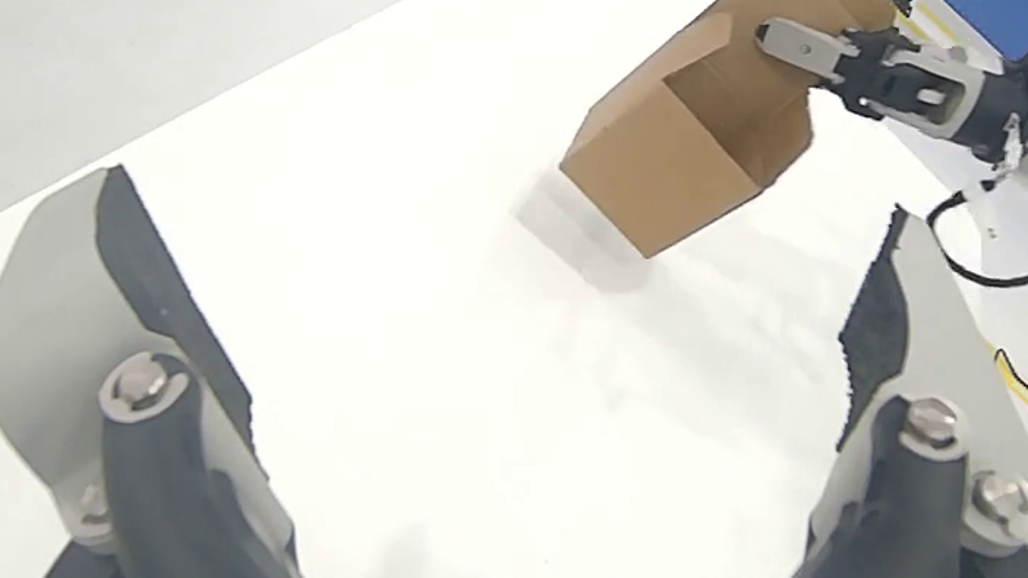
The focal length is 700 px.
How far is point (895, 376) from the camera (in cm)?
9.1
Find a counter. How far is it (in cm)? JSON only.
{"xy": [349, 341], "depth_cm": 34.5}
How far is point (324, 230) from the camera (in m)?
0.370
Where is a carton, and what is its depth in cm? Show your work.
Position in the image: (671, 151)
Opposite edges: (679, 31), (794, 162)
Size in the image = sqrt((794 - 679)^2 + (162 - 31)^2) = 174 px
Actual size: about 10.3 cm
Depth = focal length * actual size / size in the image = 700 * 10.3 / 174 = 41.4 cm
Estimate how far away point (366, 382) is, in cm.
33.8
